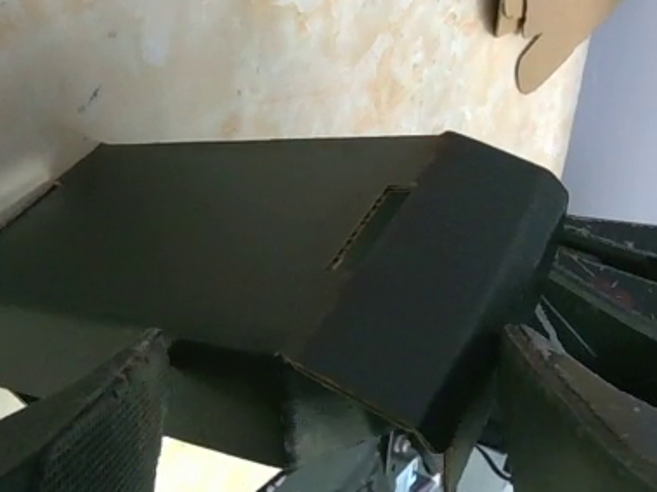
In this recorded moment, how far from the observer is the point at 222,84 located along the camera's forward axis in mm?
297

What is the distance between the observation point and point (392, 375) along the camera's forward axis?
0.14 metres

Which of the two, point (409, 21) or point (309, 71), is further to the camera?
point (409, 21)

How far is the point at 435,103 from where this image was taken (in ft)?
1.53

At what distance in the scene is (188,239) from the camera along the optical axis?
185mm

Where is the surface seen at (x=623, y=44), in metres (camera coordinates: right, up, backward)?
(0.296, 0.203, -0.747)

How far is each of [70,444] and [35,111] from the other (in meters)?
0.16

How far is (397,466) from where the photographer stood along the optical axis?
0.57 m

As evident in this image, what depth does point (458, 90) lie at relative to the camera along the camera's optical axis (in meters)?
0.49

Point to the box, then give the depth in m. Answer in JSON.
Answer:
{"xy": [250, 248], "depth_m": 0.173}

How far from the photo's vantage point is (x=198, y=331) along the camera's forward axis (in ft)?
0.51

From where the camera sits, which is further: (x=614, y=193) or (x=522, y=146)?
(x=614, y=193)

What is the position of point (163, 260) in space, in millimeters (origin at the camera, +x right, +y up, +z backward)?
(-40, -4, -181)

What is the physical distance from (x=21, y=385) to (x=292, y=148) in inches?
3.83

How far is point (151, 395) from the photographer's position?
13.1 centimetres

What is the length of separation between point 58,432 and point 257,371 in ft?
0.19

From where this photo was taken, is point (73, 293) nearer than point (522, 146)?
Yes
